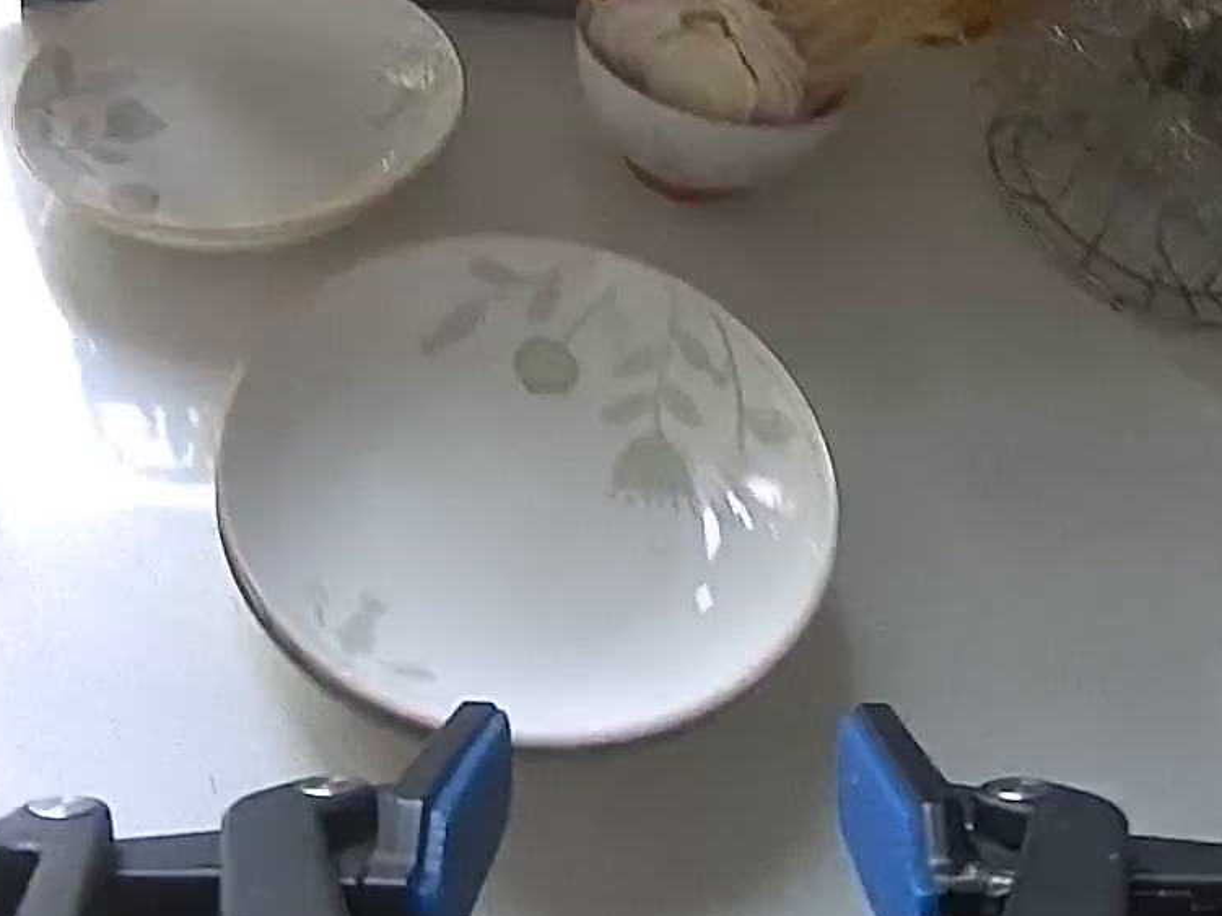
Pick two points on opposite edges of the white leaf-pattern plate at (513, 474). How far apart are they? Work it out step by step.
True size ~ 18.3 cm
Edges: (222, 431), (834, 551)
Apparent size = sqrt((834 - 222)**2 + (551 - 431)**2) = 624 px
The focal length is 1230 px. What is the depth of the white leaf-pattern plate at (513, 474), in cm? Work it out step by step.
Depth = focal length * true size / apparent size = 1230 * 18.3 / 624 = 36.1 cm
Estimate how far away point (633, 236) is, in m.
0.488
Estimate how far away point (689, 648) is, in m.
0.352
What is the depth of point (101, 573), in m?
0.346
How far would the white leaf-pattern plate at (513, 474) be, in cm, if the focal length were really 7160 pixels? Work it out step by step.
Depth = focal length * true size / apparent size = 7160 * 18.3 / 624 = 210.0 cm
